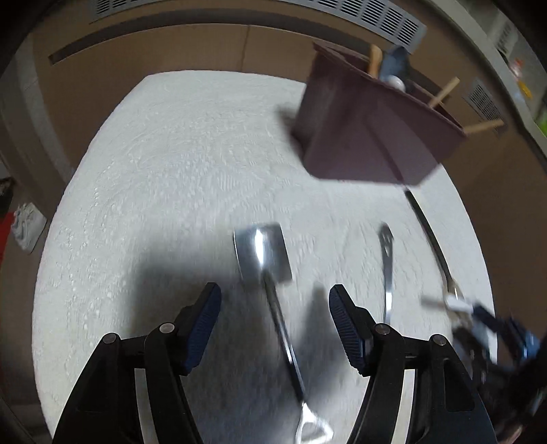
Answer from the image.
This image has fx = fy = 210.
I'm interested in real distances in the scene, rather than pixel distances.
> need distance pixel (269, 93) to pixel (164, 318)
0.296 m
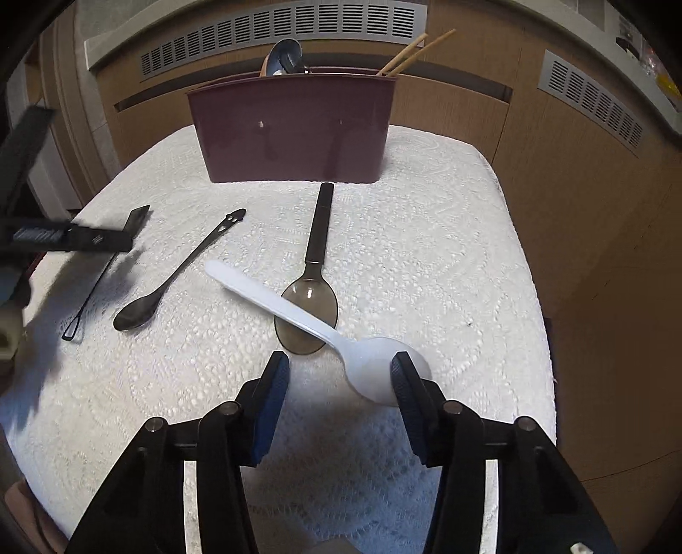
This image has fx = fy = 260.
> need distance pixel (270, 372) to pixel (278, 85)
0.205 m
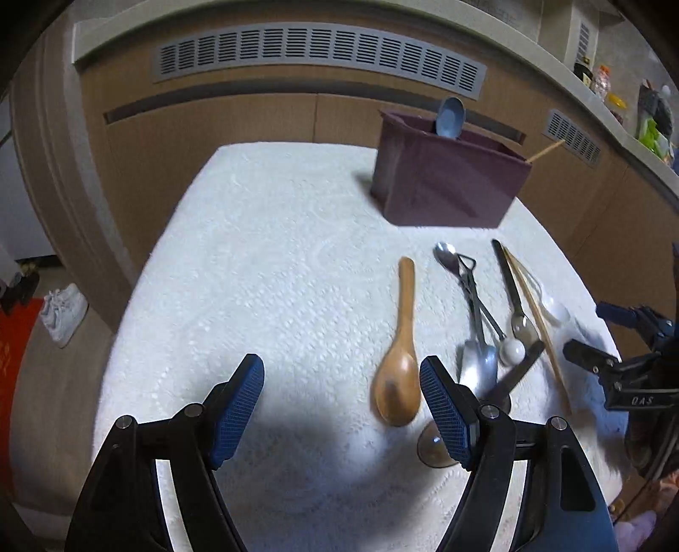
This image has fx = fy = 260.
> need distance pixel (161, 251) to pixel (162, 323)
0.083 m
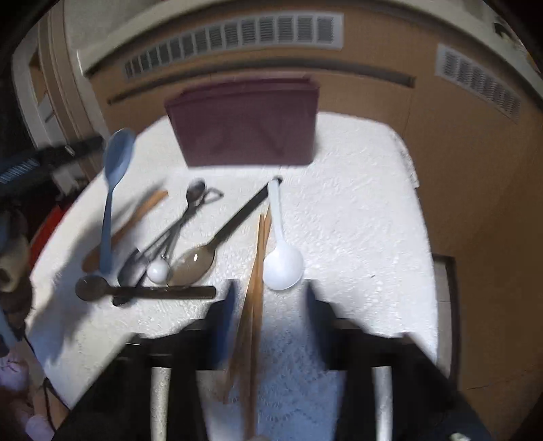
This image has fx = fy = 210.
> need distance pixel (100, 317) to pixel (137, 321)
0.054 m
